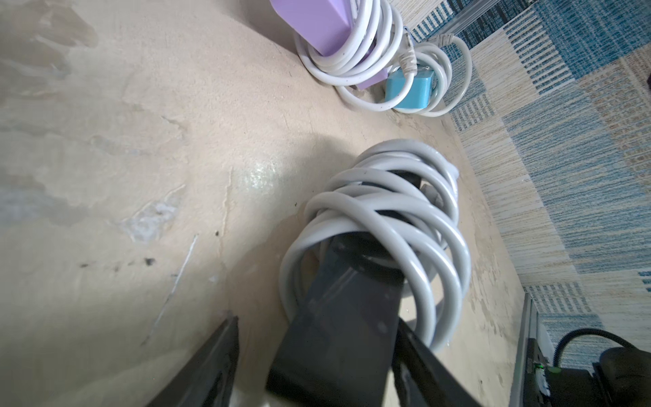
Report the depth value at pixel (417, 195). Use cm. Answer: 10.4 cm
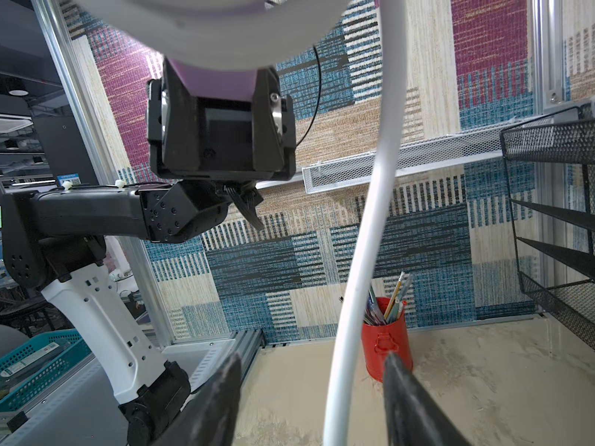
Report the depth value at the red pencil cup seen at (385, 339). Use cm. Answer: 44.4 cm
